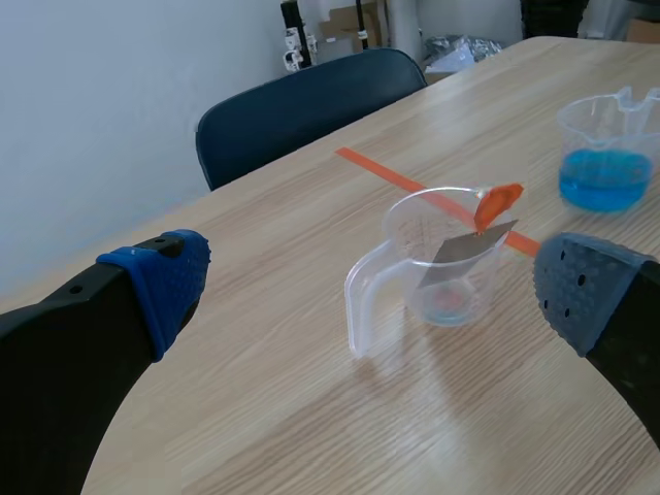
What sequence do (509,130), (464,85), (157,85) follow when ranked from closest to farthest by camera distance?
(509,130) → (464,85) → (157,85)

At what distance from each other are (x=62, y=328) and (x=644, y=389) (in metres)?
0.109

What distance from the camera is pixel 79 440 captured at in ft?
0.237

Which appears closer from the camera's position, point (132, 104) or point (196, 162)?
point (132, 104)

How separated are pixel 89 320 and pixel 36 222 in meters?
1.121

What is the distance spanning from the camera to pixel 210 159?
65.1cm

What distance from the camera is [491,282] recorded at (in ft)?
0.992

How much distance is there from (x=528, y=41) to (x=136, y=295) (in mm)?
956

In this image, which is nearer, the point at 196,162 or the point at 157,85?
the point at 157,85

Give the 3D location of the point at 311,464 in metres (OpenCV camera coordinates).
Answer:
(-0.015, 0.142, 0.273)

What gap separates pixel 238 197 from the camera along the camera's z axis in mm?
572

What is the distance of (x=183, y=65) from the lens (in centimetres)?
130.1

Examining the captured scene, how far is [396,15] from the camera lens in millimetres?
2162

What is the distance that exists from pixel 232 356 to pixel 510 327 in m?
0.236

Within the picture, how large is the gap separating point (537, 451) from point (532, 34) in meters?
2.169

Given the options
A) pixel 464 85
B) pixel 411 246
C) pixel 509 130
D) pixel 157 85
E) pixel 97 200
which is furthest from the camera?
pixel 157 85

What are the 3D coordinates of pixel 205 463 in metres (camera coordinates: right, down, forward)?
(-0.091, 0.150, 0.288)

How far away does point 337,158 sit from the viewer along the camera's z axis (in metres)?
0.600

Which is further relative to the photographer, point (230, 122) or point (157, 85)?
point (157, 85)

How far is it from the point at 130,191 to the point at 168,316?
123.6 cm

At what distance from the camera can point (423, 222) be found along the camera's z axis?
0.346 m

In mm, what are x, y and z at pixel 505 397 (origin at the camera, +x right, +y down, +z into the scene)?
(120, 99, 280)

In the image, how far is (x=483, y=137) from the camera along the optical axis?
1.829 ft
